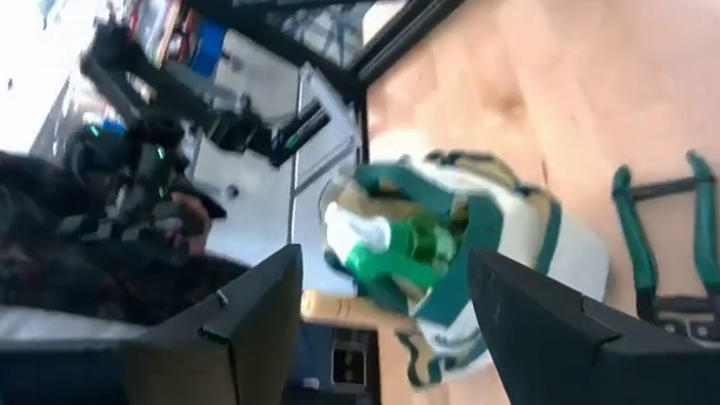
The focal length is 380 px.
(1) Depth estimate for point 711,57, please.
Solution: about 266 mm
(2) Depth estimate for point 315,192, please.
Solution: about 2402 mm
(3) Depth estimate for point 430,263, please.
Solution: about 250 mm
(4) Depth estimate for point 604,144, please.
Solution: about 304 mm
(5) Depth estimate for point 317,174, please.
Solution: about 2461 mm
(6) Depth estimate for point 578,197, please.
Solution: about 308 mm
